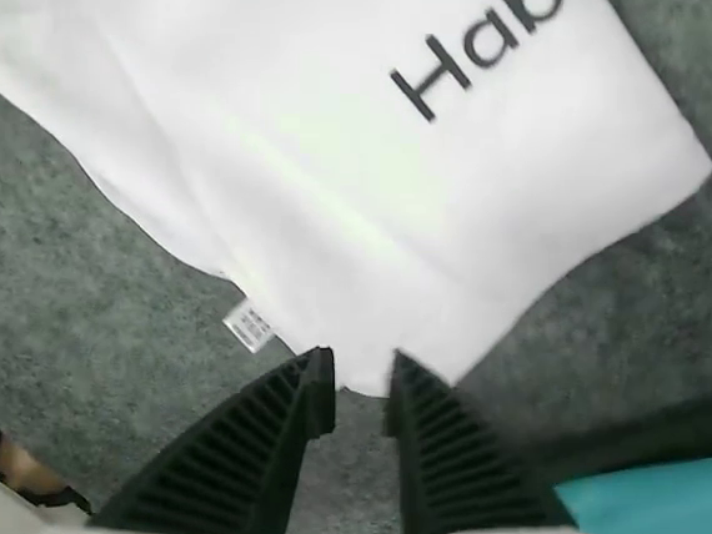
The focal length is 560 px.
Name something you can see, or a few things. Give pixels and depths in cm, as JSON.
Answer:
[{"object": "small care label", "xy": [250, 327], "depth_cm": 21.5}, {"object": "teal shirt", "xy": [672, 512], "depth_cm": 19.8}]

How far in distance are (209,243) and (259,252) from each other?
17 mm

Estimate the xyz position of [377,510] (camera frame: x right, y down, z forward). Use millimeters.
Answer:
(10, 110, 253)

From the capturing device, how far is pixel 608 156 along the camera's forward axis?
177mm

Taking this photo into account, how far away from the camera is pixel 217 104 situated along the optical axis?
0.178m

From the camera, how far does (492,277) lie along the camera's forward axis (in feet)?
0.650

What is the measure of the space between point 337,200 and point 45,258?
10.9 cm

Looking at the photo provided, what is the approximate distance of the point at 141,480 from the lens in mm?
88

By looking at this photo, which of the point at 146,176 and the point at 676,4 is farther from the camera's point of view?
the point at 146,176

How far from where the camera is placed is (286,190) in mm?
187

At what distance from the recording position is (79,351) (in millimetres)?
224

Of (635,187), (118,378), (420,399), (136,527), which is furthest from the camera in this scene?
(118,378)

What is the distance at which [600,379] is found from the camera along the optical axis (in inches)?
8.47

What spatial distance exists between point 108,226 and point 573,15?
0.165 metres

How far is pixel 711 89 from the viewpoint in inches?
6.61

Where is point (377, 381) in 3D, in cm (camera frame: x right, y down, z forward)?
(0.9, 4.5, 21.9)

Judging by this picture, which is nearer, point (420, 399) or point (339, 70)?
point (420, 399)

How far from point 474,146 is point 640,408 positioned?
12.7 centimetres
